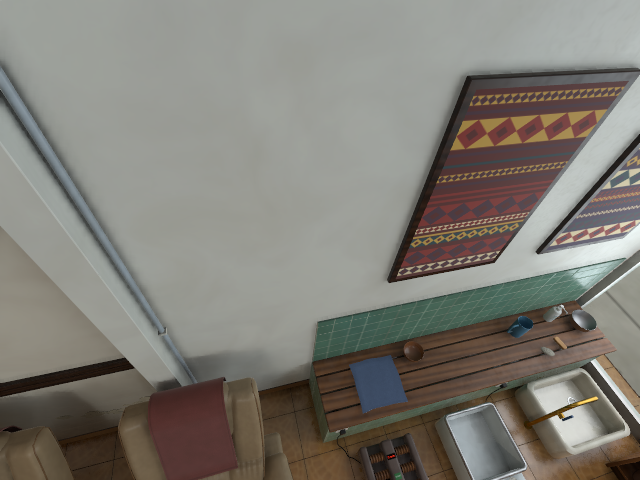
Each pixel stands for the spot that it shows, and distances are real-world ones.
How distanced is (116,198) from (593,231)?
7.322 feet

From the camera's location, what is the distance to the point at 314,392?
7.730ft

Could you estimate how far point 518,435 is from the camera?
2440 mm

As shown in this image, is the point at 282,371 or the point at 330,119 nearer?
the point at 330,119

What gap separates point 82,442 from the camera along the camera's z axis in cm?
222.6

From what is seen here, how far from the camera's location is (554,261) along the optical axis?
2.05 m

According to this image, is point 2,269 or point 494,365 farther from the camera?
point 494,365

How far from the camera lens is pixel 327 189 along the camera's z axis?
111.1 cm

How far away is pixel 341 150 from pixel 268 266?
575mm

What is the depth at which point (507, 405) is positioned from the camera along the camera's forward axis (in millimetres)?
2572

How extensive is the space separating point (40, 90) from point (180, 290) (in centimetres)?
80.4

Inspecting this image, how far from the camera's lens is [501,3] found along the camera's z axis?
2.629 ft

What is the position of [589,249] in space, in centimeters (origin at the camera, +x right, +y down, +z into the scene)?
(165.2, 5.8, 205.0)

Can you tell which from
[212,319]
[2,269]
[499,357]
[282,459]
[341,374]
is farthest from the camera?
[499,357]

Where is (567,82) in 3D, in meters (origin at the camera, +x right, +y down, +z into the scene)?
(0.740, -0.471, 0.999)

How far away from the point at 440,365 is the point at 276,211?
70.09 inches

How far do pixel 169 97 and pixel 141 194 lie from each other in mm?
308

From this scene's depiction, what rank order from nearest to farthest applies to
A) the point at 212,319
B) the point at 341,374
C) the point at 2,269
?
1. the point at 2,269
2. the point at 212,319
3. the point at 341,374

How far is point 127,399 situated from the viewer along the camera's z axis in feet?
6.43

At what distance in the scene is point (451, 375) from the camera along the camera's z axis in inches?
88.17

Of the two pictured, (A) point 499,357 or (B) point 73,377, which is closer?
(B) point 73,377

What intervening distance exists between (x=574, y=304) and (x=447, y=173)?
233.1 cm

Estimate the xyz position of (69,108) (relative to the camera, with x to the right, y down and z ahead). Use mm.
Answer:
(-549, -288, 732)
